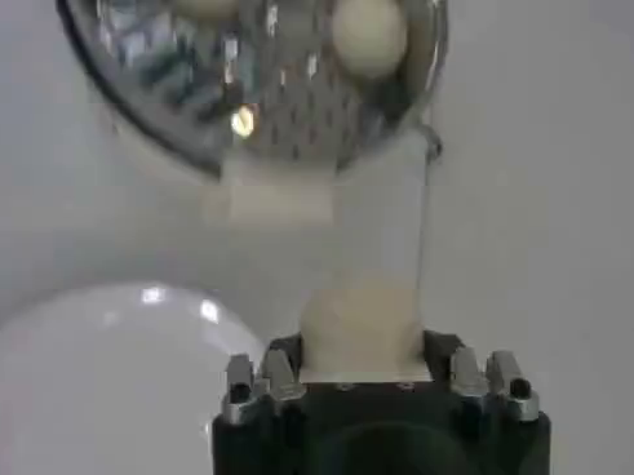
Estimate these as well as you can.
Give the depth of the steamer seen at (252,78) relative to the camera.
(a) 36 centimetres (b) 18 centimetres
(a) 36 centimetres
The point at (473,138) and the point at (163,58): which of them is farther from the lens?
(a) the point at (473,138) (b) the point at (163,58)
(a) the point at (473,138)
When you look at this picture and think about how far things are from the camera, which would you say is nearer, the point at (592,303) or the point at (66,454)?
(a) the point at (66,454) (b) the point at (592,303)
(a) the point at (66,454)
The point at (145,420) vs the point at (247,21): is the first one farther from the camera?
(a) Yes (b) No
(a) Yes
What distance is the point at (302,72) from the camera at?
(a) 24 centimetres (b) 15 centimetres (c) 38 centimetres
(c) 38 centimetres
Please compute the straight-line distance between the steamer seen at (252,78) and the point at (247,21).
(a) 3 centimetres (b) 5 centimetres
(b) 5 centimetres
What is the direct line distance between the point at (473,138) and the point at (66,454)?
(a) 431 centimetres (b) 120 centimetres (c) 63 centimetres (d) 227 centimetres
(c) 63 centimetres
